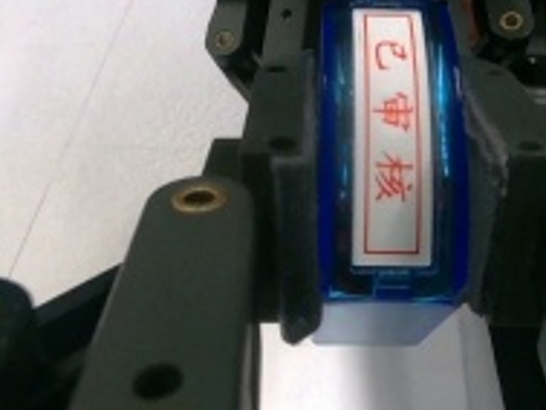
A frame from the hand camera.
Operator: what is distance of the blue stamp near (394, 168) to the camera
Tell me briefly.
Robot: Roughly 10 cm from the viewpoint.
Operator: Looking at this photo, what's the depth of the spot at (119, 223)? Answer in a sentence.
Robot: The spot at (119, 223) sits about 29 cm away.
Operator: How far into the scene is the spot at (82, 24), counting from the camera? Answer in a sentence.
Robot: I'd say 41 cm.
